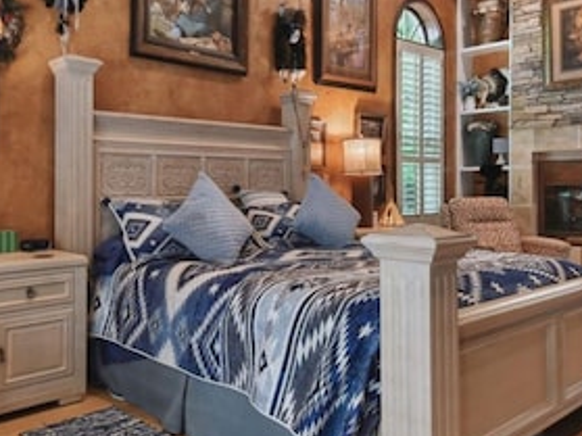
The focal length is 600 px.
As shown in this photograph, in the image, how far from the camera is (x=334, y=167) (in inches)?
214

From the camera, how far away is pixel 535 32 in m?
6.45

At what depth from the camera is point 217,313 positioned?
8.35ft

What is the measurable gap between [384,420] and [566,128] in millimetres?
5119

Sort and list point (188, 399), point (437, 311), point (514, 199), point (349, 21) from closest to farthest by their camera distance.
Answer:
point (437, 311) < point (188, 399) < point (349, 21) < point (514, 199)

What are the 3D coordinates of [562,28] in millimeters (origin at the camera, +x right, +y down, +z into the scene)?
(2525, -1841, 6233)

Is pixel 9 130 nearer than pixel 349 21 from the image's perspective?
Yes

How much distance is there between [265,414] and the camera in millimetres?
2312

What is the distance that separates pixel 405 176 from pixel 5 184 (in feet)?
13.9

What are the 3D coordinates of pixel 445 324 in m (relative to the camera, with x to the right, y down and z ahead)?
(0.44, 0.31, 1.97)

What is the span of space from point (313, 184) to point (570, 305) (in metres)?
1.59

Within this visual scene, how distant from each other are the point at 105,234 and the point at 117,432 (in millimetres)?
1199

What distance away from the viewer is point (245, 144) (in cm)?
441

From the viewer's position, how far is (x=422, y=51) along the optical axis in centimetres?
653

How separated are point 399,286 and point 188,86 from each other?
274 centimetres

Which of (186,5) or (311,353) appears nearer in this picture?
(311,353)

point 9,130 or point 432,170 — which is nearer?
point 9,130

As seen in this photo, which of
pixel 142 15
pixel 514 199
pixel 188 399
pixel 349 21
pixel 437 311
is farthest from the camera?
pixel 514 199

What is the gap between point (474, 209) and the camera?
219 inches

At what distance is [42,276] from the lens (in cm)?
285

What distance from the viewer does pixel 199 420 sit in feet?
8.80

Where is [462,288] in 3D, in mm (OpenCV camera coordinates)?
(622, 260, 2473)

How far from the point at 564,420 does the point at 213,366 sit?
5.85 ft
